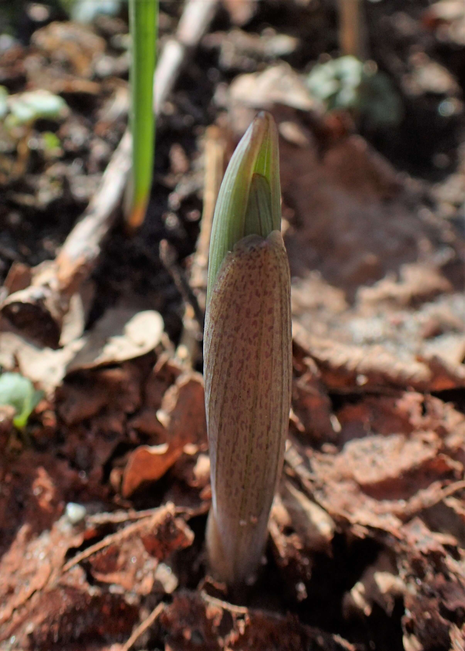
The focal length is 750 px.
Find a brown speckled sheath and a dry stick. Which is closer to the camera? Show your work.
Brown speckled sheath: pixel (245, 399), depth ≈ 8.8 cm
Dry stick: pixel (120, 536), depth ≈ 11.1 cm
Depths: 8.8 < 11.1
Answer: brown speckled sheath
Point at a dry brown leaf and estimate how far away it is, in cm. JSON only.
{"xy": [173, 432], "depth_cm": 12.2}
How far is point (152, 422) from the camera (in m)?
0.123
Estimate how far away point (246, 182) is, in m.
0.080
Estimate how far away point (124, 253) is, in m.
0.150
